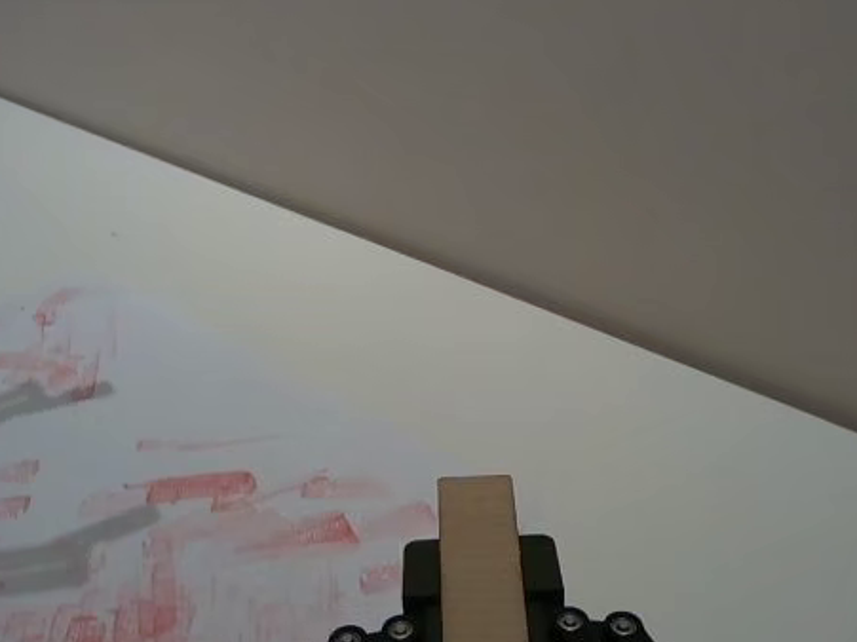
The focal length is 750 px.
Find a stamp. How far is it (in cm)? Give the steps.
Position in the image: (479, 585)
Edge pixels: (439, 597), (526, 592)
Span in pixels = √((526 − 439)² + (597 − 592)²) = 87 px
True span ≈ 1.7 cm
Depth = focal length × true span ÷ span in pixels = 750 × 1.7 ÷ 87 = 14.7 cm
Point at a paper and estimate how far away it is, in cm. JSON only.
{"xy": [122, 542], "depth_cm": 27.7}
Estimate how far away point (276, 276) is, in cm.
41.8
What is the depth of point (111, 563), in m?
0.27
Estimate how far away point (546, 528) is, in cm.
29.7
